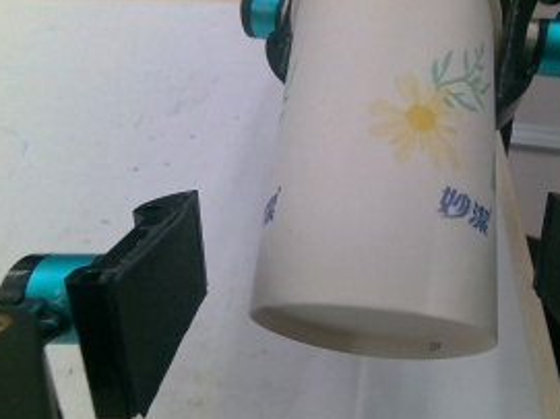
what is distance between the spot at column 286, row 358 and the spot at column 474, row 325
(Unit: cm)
13.0 centimeters
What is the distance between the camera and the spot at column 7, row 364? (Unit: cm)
6.0 centimeters
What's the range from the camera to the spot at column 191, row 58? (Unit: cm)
37.3 centimeters
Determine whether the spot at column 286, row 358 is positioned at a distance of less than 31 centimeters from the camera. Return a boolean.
true
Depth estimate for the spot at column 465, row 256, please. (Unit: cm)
8.8 centimeters
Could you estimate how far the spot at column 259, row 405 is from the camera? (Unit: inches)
7.5 inches
